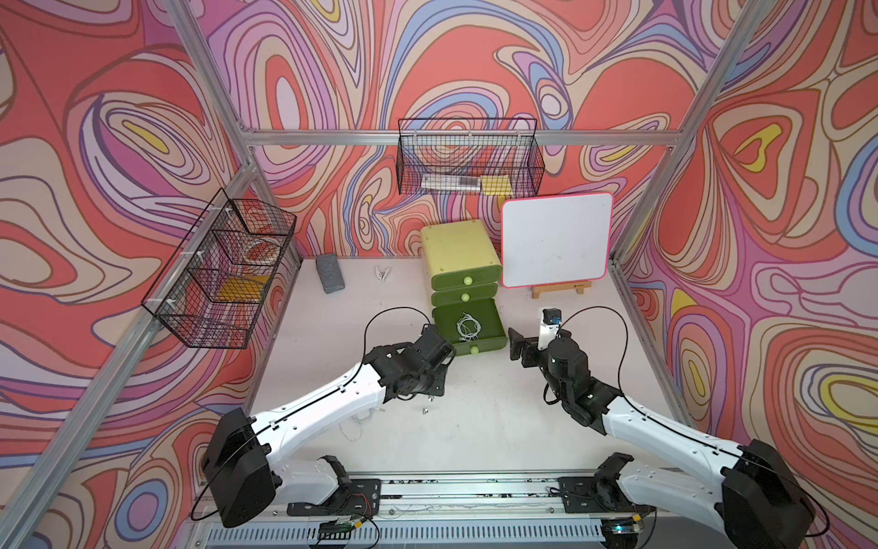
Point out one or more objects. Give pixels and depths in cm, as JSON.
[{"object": "top green drawer", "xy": [473, 276], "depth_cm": 90.6}, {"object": "middle green drawer", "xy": [453, 297], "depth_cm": 96.2}, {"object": "grey sponge block", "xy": [332, 279], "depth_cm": 113.3}, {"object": "pink framed whiteboard", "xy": [553, 239], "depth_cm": 103.1}, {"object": "wooden easel stand", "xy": [579, 287], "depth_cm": 107.8}, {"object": "yellow green drawer cabinet", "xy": [464, 248], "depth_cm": 94.3}]
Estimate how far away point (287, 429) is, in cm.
43.4
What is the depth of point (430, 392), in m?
0.69
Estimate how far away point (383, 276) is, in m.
1.15
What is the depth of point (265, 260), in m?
0.83
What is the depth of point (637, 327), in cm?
105.6
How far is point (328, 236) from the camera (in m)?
1.19
